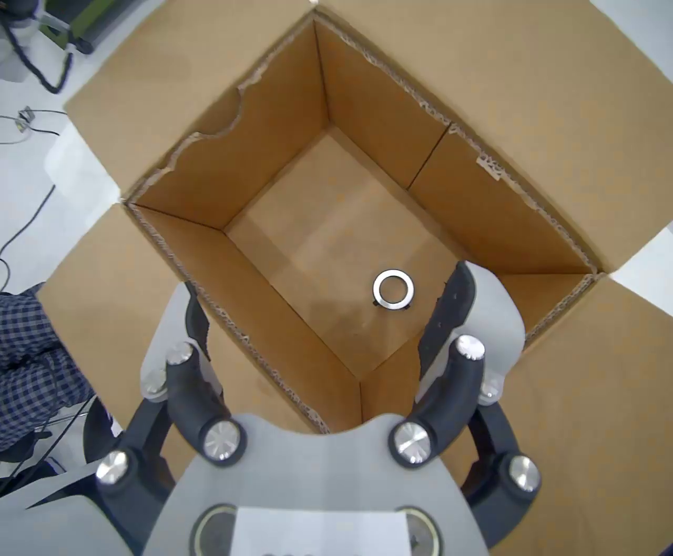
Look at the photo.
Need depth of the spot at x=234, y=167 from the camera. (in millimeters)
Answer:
Roughly 275 mm from the viewpoint.
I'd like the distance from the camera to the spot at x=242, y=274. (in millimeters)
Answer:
That's 295 mm.
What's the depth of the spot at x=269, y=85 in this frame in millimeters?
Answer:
Its depth is about 223 mm.
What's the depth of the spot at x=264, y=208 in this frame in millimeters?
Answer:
Close to 351 mm.
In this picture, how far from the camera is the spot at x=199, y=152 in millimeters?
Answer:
I'd say 226 mm.
